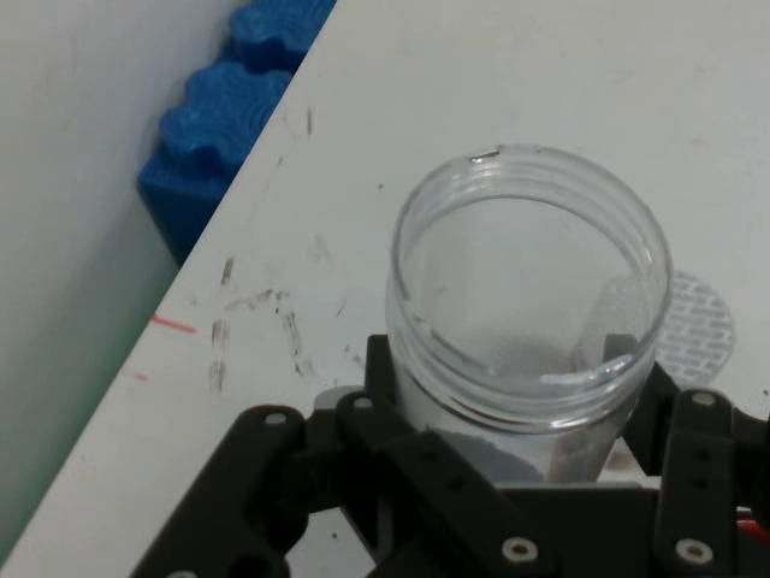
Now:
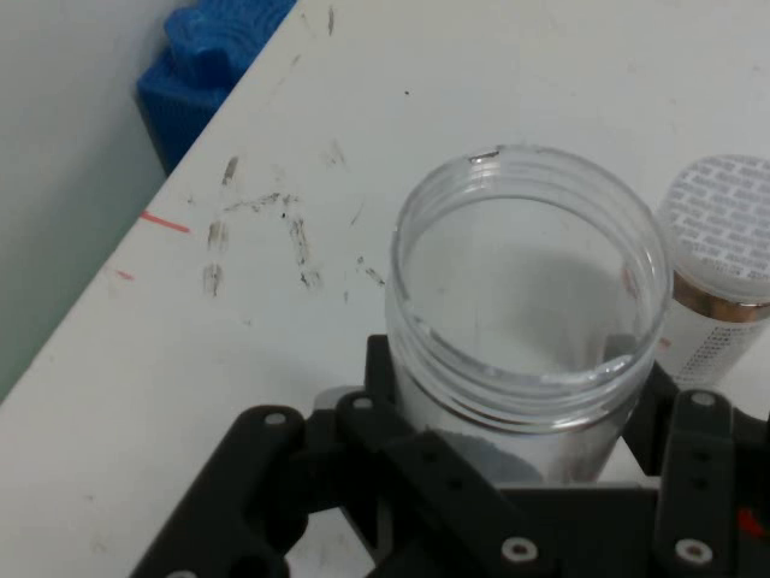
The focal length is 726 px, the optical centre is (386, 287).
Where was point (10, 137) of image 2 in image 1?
[28, 246]
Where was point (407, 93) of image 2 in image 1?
[381, 186]
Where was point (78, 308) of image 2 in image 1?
[102, 410]
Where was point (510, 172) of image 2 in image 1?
moved
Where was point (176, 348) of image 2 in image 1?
[189, 442]
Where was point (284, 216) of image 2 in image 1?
[277, 311]
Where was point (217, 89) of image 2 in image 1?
[212, 178]
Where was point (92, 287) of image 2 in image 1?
[112, 389]
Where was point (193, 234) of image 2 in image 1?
[198, 333]
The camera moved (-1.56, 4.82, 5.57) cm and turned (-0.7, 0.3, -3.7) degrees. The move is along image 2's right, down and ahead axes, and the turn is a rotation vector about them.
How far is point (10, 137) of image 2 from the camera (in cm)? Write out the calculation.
In image 1: (28, 246)
Lens distortion: small
Without the rotation = (28, 246) rotated by (0.7, -0.3, 3.7) degrees = (27, 214)
Disparity in y = 214 − 137 = 77 px
Pixels from centre = 214 − 287 = -73 px
Depth = (focal length × move down − pixels from centre × move ahead) / disparity = (726 × 4.82 − (-73) × 5.57) / 77 = (3499.32 − (-406.61)) / 77 = 3905.93 / 77 = 50.7 cm
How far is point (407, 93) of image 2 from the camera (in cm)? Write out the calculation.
In image 1: (381, 186)
Lens distortion: small
Without the rotation = (381, 186) rotated by (0.7, -0.3, 3.7) degrees = (384, 177)
Disparity in y = 177 − 93 = 84 px
Pixels from centre = 177 − 287 = -110 px
Depth = (focal length × move down − pixels from centre × move ahead) / disparity = (726 × 4.82 − (-110) × 5.57) / 84 = (3499.32 − (-612.7)) / 84 = 4112.02 / 84 = 49.0 cm
